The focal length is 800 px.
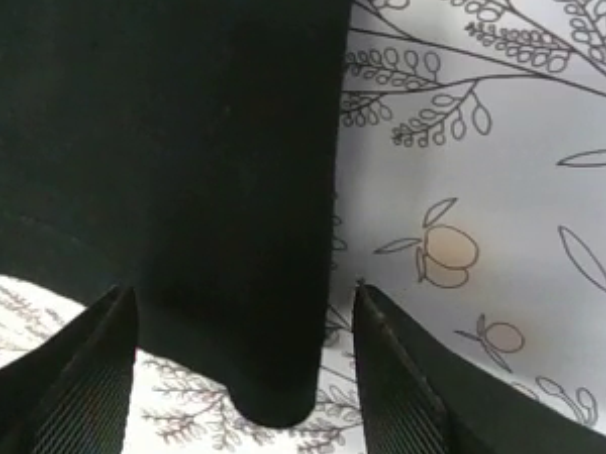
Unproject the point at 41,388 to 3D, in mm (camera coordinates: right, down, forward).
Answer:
(-31, 19, 93)

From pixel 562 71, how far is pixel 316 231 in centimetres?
5.0

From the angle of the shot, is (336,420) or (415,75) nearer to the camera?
(415,75)

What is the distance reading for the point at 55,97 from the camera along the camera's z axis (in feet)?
0.488

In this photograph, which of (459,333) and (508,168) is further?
(459,333)

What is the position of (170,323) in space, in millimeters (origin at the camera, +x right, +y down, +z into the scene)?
(-29, 21, 172)

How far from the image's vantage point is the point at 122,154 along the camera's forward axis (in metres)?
0.150

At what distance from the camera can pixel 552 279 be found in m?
0.133

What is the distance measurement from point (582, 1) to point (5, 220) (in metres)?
0.131

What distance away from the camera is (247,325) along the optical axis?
0.528 feet

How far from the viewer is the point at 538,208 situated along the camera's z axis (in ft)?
0.416

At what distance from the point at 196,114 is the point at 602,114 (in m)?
0.065

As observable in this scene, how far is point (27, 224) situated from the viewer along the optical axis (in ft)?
0.575

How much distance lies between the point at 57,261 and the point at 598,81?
0.120 m

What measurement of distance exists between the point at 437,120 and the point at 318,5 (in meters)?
0.026

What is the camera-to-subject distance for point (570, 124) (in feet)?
0.384

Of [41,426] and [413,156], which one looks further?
[413,156]

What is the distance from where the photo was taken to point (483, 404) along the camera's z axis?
3.61 inches

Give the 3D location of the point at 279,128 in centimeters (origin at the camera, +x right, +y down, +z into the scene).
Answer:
(-0.4, -1.7, 13.2)

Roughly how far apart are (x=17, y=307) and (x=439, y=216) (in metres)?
0.120

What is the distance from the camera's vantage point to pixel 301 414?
6.80 inches

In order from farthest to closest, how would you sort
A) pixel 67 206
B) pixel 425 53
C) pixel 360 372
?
pixel 67 206 > pixel 360 372 > pixel 425 53

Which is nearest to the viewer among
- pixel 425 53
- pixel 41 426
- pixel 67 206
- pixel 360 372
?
pixel 41 426
